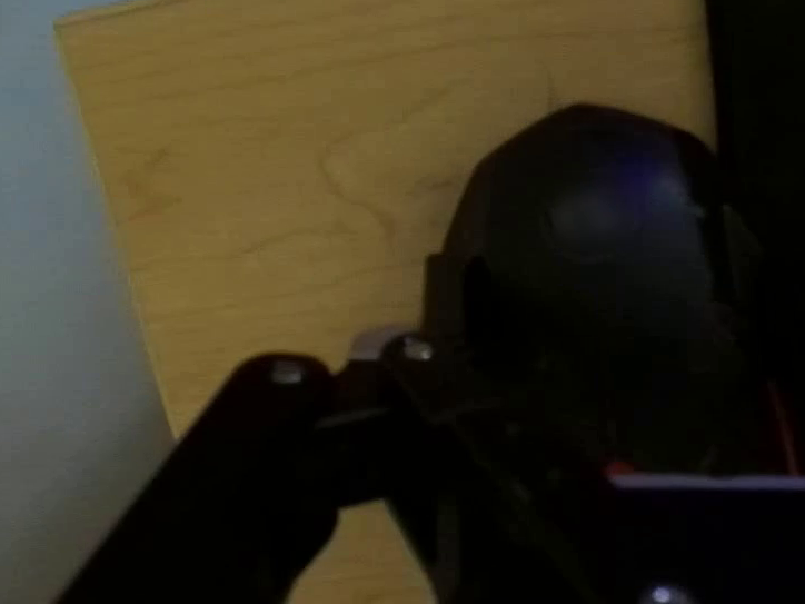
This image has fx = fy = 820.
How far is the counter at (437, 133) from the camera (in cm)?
18.3
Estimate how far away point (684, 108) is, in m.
0.165
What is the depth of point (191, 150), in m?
0.182
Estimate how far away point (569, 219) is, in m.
0.147
